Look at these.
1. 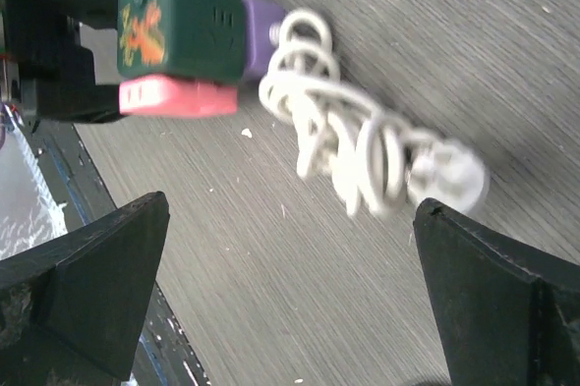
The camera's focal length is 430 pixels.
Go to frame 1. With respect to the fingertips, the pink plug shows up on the left side of the frame.
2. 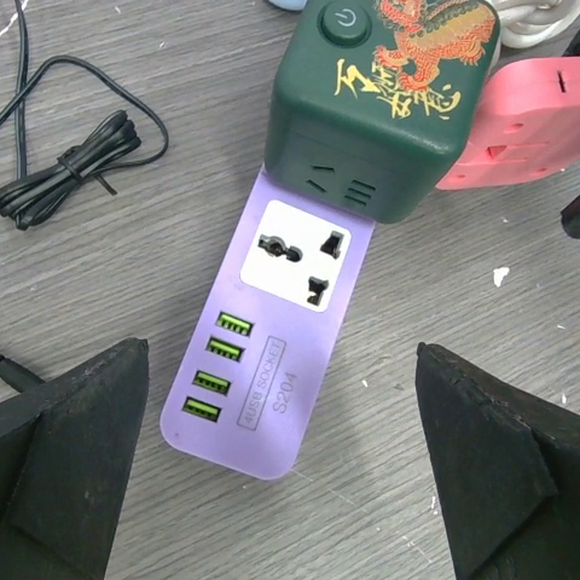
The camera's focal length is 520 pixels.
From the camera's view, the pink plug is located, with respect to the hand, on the right.
